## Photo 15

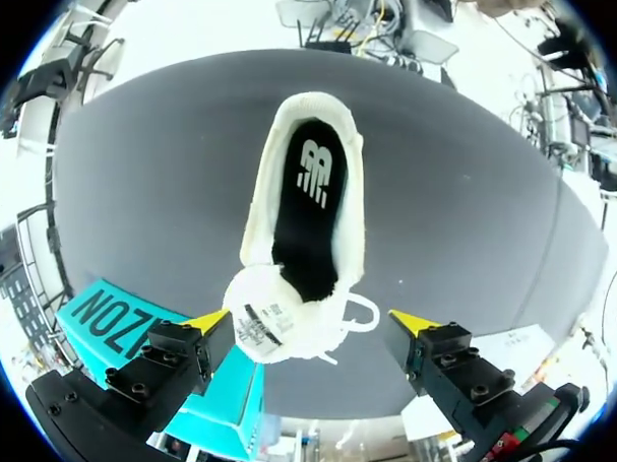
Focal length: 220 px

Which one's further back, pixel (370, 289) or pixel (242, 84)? pixel (370, 289)
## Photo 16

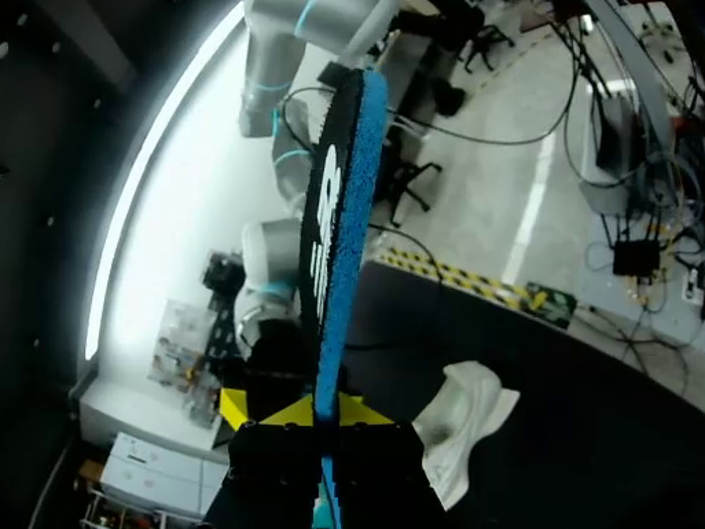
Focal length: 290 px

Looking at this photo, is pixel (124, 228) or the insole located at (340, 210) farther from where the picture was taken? pixel (124, 228)
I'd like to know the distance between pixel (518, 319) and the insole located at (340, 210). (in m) 0.44 m
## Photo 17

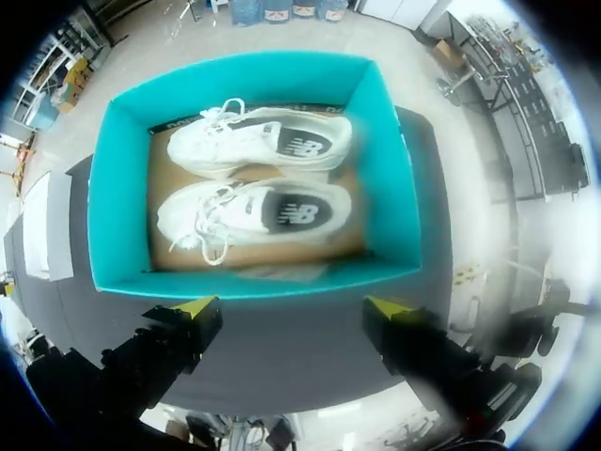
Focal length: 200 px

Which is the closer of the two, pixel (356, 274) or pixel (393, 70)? pixel (356, 274)
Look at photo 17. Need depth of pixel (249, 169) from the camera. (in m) 0.32 m
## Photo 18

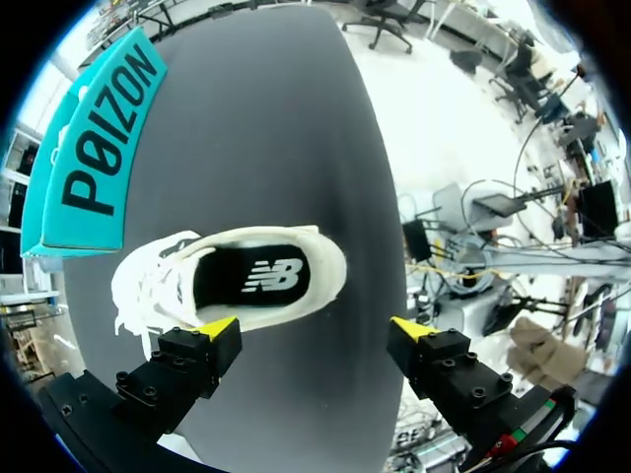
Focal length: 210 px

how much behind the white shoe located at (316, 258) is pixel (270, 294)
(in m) 0.05 m
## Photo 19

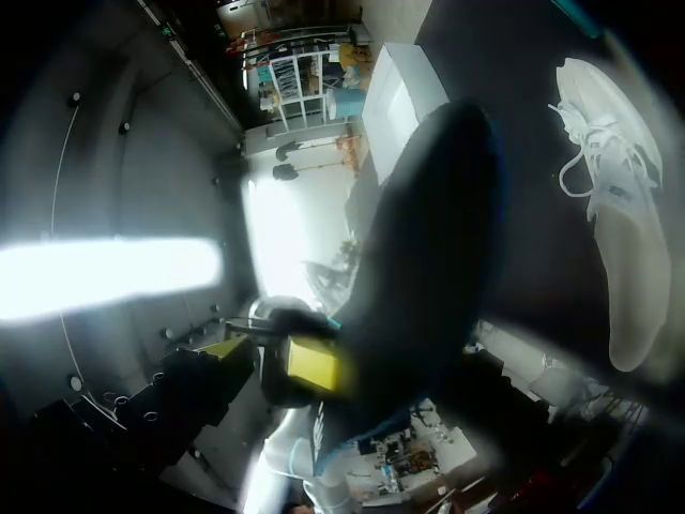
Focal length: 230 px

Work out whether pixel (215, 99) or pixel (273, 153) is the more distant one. pixel (273, 153)
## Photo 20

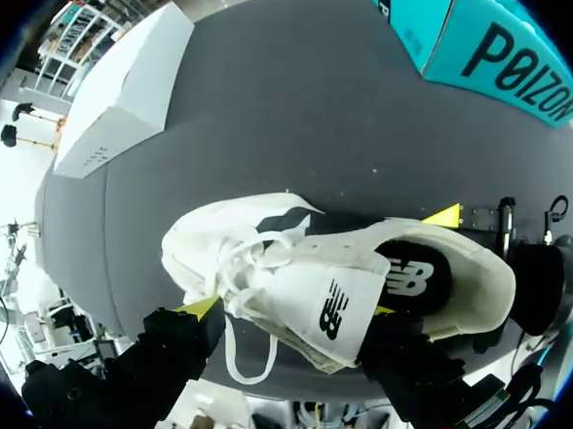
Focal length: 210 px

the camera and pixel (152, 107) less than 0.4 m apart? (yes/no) yes
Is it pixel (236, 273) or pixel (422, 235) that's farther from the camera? pixel (236, 273)
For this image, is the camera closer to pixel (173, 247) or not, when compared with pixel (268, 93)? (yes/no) yes
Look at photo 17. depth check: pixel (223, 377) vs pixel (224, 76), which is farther pixel (223, 377)
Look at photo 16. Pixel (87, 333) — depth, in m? 2.01 m
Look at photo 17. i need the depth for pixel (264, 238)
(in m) 0.23 m
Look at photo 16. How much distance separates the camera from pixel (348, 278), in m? 0.07 m
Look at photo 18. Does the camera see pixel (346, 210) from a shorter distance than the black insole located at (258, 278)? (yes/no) no
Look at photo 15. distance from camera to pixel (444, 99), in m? 0.19 m
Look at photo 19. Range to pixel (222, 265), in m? 4.33 m
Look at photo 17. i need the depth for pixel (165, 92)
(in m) 0.20 m
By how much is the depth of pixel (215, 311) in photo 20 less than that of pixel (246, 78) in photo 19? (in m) 3.17 m
